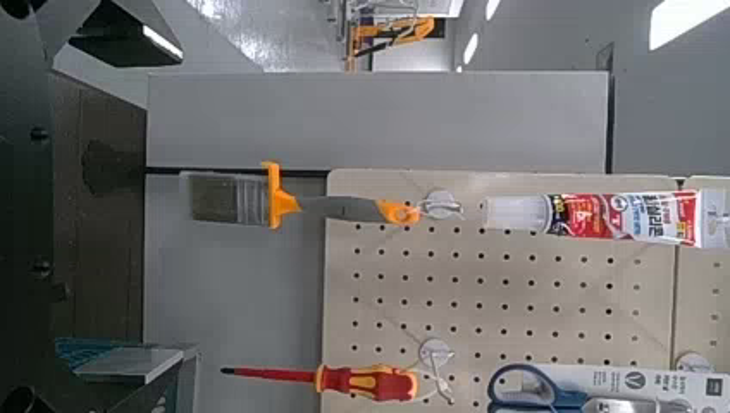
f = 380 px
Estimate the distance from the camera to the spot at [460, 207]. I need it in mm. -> approximately 433 mm
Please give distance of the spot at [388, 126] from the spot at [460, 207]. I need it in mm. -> approximately 136 mm
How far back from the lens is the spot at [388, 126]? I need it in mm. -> approximately 470 mm
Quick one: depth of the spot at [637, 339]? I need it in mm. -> approximately 419 mm
